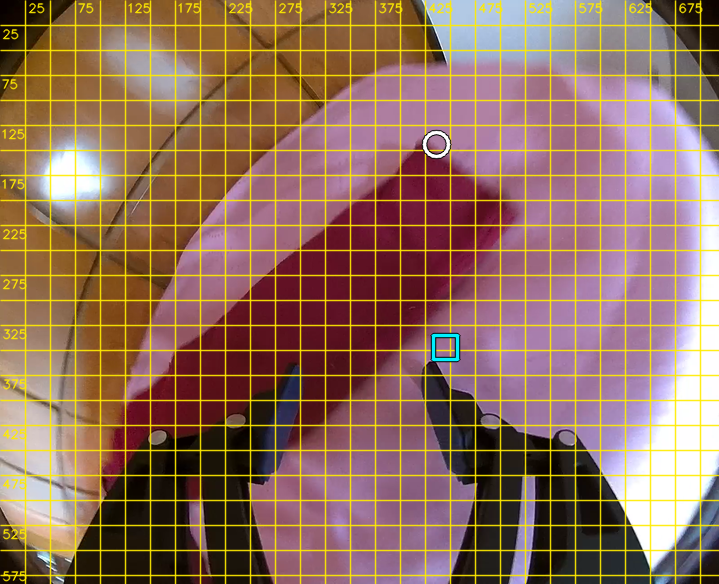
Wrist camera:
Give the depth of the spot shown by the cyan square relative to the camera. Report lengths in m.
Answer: 0.157
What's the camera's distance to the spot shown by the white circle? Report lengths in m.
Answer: 0.226
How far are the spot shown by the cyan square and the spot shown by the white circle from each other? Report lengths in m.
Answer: 0.191
